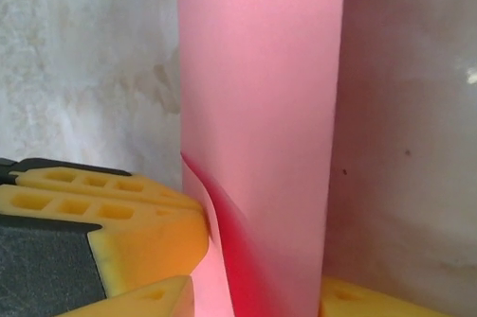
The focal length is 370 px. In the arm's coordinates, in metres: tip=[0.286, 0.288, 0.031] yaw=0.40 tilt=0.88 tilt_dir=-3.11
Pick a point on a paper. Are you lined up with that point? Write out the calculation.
Paper: pixel (258, 92)
Spot straight below the gripper: (278, 280)
Error right in the image ≈ -0.012 m
Error up in the image ≈ 0.049 m
Image right, in the arm's axes = (cos(yaw), sin(yaw)) = (cos(0.40), sin(0.40)) = (0.921, 0.389)
Image up, in the arm's axes = (-sin(yaw), cos(yaw)) = (-0.389, 0.921)
Move = error right × image right + error up × image up = -0.012 × (0.921, 0.389) + 0.049 × (-0.389, 0.921) = (-0.030, 0.040) m
Target = tip + move = (0.286, 0.288) + (-0.030, 0.040) = (0.256, 0.328) m
Distance to move = √((-0.030)² + 0.040²) = 0.050 m
Lined up (within 0.02 m)? 0.050 ≥ 0.02, so no
